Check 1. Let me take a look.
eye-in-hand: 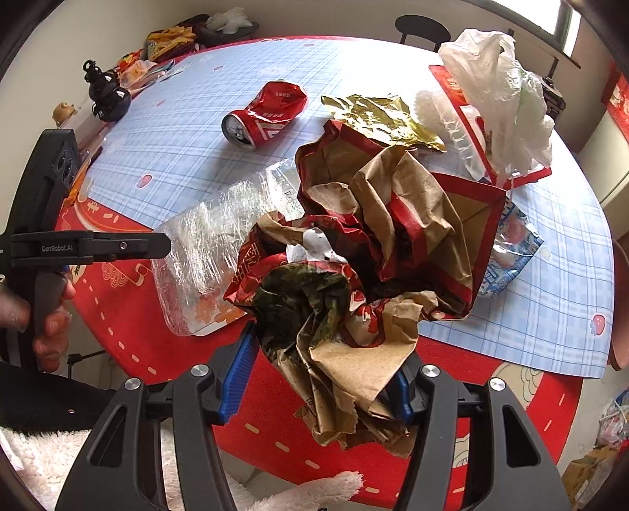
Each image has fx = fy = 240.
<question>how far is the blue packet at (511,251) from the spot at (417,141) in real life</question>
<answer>14.1 cm</answer>
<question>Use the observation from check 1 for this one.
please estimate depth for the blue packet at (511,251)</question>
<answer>15.6 cm</answer>
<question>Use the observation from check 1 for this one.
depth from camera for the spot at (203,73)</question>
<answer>41.2 cm</answer>
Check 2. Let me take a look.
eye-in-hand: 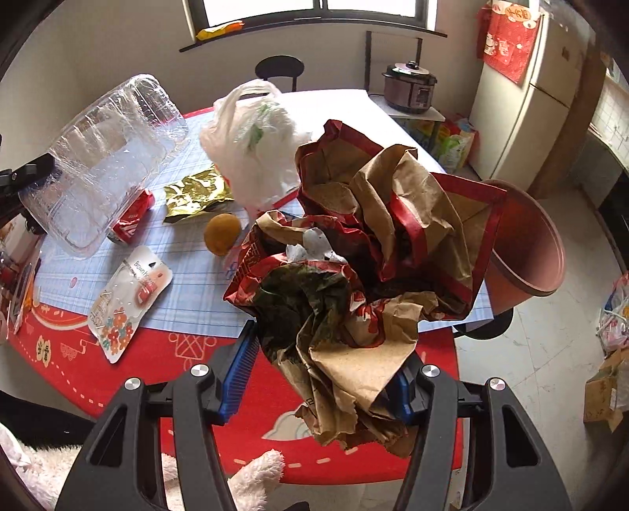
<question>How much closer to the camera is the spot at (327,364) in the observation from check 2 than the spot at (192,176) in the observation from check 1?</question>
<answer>17.7 cm</answer>
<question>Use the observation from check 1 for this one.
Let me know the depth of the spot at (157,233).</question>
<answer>15.0 cm</answer>
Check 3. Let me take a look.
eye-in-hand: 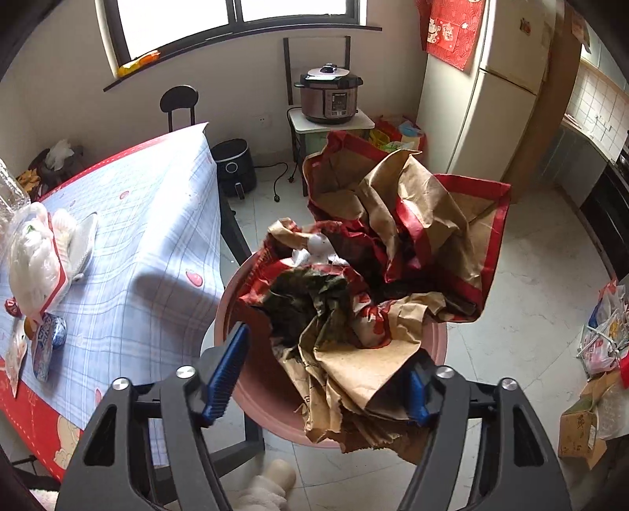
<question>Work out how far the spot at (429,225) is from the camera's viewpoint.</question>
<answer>9.1 cm</answer>
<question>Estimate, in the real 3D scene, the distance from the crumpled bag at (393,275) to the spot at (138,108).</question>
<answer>157.9 cm</answer>
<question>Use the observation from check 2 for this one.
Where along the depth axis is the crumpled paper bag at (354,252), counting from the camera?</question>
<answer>10.7 cm</answer>
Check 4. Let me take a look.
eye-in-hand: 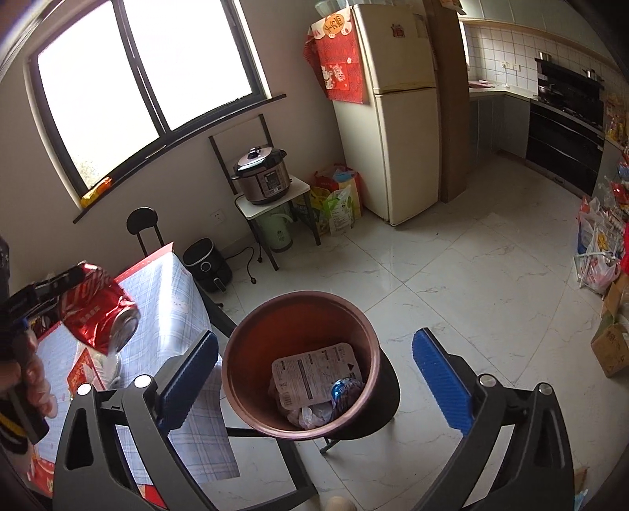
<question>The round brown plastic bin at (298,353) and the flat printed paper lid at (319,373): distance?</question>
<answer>7.0 cm</answer>
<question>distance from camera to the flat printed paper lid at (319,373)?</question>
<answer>43.5 cm</answer>
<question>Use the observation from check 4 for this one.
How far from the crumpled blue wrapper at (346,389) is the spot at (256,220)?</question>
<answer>120.3 cm</answer>
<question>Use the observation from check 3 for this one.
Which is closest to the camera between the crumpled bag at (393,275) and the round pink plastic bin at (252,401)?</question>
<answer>the crumpled bag</answer>
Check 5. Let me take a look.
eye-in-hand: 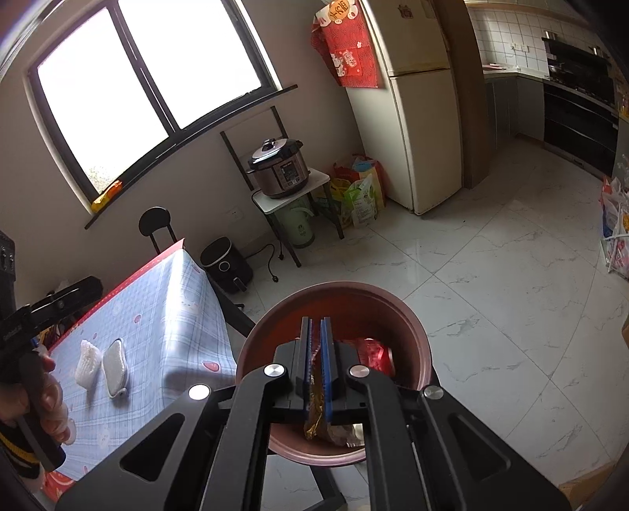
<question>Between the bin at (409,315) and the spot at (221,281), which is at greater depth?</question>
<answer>the spot at (221,281)</answer>
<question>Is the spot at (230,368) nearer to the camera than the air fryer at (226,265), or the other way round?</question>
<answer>the spot at (230,368)</answer>
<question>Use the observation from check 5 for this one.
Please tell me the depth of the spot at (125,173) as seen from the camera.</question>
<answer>108.9 cm</answer>
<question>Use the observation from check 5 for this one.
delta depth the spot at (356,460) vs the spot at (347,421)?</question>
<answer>12.1 cm</answer>
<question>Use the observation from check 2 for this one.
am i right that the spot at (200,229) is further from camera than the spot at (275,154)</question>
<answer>yes</answer>
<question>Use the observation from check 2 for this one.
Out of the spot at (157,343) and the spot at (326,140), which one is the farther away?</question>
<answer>the spot at (157,343)</answer>
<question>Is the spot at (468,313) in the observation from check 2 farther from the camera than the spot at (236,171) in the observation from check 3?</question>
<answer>no</answer>
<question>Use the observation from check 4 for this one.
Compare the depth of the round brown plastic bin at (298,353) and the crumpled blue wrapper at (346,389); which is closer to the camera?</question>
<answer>the crumpled blue wrapper</answer>
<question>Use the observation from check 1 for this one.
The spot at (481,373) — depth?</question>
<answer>14.7 cm</answer>
